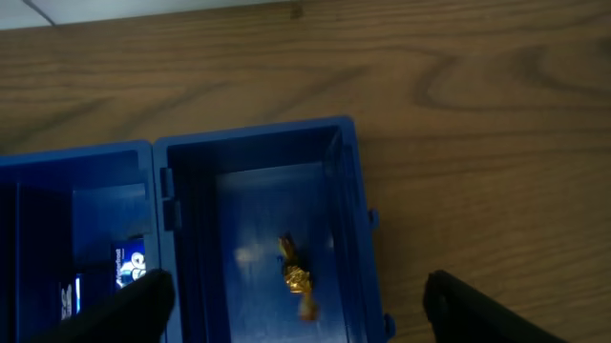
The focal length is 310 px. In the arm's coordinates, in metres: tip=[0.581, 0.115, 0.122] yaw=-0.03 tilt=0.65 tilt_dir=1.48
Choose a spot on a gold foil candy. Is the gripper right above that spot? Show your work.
Gold foil candy: pixel (293, 276)
Where the gripper would land: (297, 242)
Error right in the image ≈ -0.001 m
Error up in the image ≈ -0.021 m
Image right, in the arm's axes = (cos(yaw), sin(yaw)) = (cos(-0.03), sin(-0.03)) = (1.000, -0.030)
Image up, in the arm's axes = (-sin(yaw), cos(yaw)) = (0.030, 1.000)
Move = error right × image right + error up × image up = -0.001 × (1.000, -0.030) + (-0.021) × (0.030, 1.000) = (-0.002, -0.021) m
New position = tip + move = (0.581, 0.115) + (-0.002, -0.021) = (0.579, 0.094) m
Length of the move = √((-0.002)² + (-0.021)²) = 0.021 m
Lined up (within 0.02 m)? 0.021 ≥ 0.02, so no
